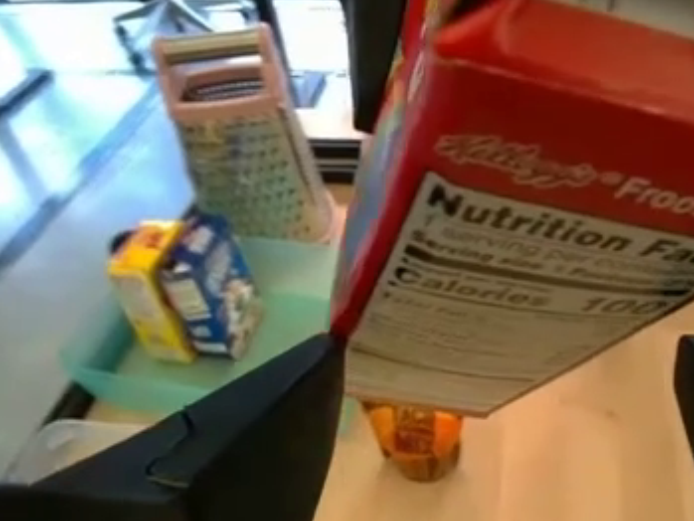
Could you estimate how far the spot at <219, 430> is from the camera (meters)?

0.073 m

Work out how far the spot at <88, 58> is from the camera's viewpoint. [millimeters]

3373 mm

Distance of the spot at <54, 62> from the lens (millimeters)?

3382 mm

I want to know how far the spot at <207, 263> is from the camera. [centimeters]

58.6 cm

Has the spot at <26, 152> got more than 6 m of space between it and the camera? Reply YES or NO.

NO

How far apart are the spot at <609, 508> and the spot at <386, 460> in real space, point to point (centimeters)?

18.2 cm

